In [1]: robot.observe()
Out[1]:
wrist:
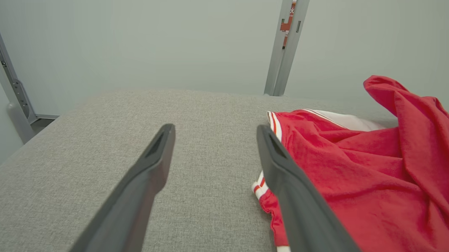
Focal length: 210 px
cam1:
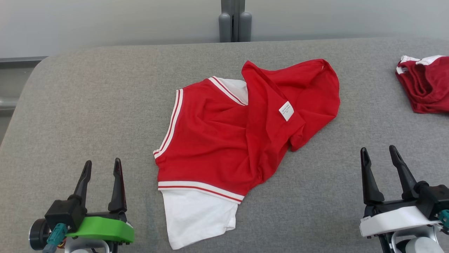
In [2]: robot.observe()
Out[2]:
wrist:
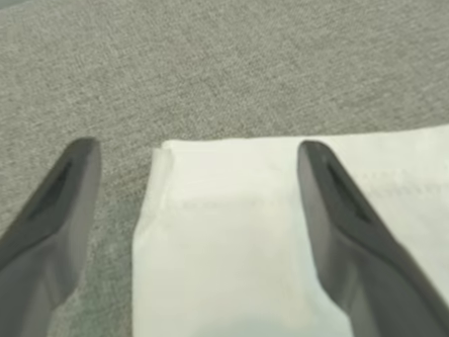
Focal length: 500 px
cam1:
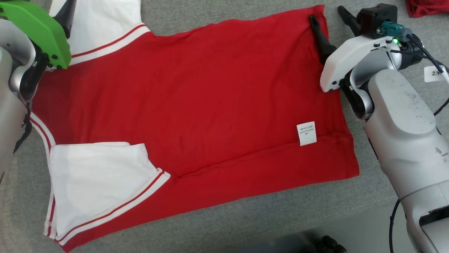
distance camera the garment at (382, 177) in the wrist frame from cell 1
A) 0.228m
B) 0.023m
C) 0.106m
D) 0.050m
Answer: A)
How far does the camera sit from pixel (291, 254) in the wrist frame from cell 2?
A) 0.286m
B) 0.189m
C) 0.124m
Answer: C)
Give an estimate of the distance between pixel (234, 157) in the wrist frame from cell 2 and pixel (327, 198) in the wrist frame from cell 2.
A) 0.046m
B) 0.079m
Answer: A)
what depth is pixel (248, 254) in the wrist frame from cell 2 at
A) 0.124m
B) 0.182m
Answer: A)
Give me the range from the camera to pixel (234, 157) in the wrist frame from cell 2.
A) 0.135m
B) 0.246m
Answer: A)
